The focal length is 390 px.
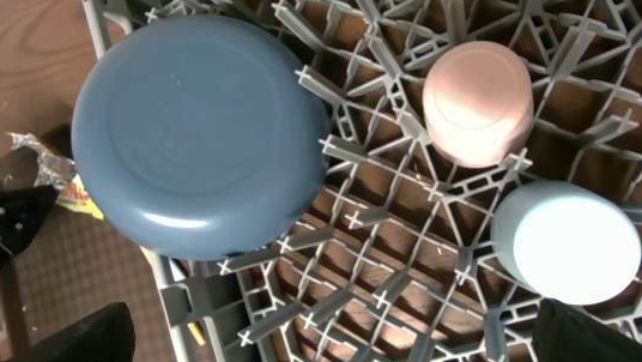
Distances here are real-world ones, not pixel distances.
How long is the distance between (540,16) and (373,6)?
12.4cm

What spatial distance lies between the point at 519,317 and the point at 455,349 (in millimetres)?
57

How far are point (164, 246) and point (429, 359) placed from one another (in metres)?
0.205

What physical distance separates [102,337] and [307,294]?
0.287m

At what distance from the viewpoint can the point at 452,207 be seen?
1.006ft

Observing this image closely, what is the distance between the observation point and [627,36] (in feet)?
0.840

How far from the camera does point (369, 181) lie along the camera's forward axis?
1.107 ft

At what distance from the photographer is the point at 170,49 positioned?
0.284 m

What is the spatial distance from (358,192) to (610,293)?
0.650 ft

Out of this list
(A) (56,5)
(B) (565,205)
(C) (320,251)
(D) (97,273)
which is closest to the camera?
(B) (565,205)

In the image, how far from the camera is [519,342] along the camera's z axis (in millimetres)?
87

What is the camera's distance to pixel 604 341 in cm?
6.4

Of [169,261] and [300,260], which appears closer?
[169,261]

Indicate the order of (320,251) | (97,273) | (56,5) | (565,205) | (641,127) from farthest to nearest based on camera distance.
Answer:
(56,5)
(97,273)
(320,251)
(641,127)
(565,205)

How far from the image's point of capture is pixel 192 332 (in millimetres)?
298

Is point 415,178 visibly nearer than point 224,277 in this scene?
Yes

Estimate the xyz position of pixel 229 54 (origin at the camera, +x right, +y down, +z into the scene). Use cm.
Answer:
(-6.6, -9.1, 28.6)

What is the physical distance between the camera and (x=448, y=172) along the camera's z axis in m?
0.308

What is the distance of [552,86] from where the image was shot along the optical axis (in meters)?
0.278

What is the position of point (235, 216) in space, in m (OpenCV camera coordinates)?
(-0.059, 0.025, 0.273)

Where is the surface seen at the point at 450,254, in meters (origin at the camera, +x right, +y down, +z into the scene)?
(0.105, 0.060, 0.309)

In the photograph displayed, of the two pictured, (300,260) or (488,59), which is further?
(300,260)

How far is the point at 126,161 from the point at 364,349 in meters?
0.234
